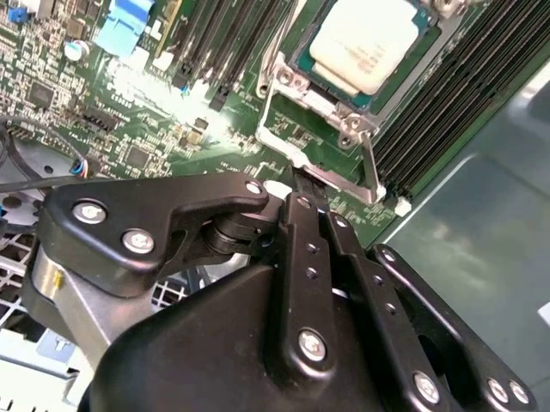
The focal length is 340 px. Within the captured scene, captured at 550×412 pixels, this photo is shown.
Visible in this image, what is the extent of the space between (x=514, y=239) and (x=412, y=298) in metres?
0.082

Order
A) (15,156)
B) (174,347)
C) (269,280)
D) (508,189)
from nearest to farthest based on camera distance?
(174,347), (269,280), (508,189), (15,156)

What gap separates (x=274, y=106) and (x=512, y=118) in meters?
0.130

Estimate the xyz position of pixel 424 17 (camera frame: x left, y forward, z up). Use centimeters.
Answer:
(-7.3, 16.2, 9.0)

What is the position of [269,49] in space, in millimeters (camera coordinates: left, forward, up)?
(2, 172, 79)

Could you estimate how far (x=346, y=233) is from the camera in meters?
0.121

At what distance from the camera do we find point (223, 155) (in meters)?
0.204

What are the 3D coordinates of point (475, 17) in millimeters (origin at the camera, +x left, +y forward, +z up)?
(-101, 169, 94)

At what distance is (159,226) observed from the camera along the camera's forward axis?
0.253ft

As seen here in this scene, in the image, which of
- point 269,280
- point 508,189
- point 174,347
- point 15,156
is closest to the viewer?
point 174,347

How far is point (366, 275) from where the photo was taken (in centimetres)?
9.4

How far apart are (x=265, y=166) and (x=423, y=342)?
13.5 cm

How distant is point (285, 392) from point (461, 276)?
141mm

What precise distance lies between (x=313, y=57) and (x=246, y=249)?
0.358 ft

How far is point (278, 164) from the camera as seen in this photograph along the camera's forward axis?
20.8cm

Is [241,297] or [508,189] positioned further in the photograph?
[508,189]

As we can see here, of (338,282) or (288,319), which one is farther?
(338,282)

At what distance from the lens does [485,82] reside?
0.596 feet

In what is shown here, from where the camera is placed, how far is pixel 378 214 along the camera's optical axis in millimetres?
228

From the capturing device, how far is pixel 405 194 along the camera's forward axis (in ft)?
0.680

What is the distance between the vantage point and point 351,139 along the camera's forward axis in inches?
7.83

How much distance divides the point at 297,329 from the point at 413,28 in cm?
16.0

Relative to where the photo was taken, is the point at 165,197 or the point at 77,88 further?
the point at 77,88
